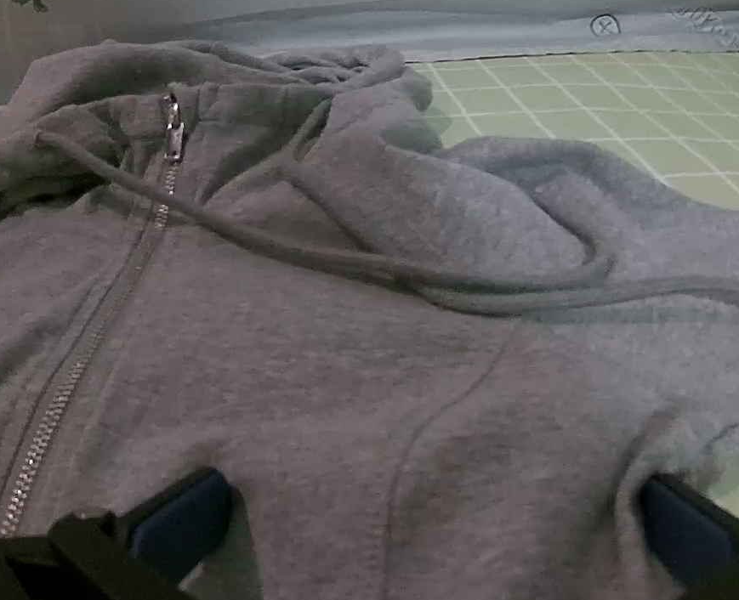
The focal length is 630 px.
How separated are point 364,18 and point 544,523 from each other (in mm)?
435

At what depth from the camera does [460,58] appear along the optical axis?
464 mm

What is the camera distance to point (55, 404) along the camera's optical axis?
16.3cm

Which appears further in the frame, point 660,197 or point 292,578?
point 660,197

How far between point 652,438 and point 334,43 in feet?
1.376

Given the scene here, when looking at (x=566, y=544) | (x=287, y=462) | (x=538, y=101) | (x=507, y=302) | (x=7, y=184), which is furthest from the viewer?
(x=538, y=101)

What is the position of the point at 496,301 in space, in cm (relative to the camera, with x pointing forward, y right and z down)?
(19.8, 4.0, 0.0)

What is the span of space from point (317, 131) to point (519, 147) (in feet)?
0.303

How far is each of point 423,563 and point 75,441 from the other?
0.320ft

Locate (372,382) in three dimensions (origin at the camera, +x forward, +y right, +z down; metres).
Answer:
(0.162, 0.001, 0.021)

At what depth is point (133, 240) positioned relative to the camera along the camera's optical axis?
0.252 meters

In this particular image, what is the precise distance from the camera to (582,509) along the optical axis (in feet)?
0.383

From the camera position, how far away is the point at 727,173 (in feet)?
0.992

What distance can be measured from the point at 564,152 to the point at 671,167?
0.096 meters

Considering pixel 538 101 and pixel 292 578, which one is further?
pixel 538 101

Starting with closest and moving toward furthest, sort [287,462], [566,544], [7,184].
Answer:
[566,544], [287,462], [7,184]

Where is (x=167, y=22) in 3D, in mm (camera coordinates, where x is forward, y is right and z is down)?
(427, -157, -208)

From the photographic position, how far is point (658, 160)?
31.5cm

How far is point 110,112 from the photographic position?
11.43 inches

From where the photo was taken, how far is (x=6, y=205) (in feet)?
0.948

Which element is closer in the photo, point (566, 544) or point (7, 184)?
point (566, 544)

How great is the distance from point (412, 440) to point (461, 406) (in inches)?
0.62

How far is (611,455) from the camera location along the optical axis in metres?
0.124
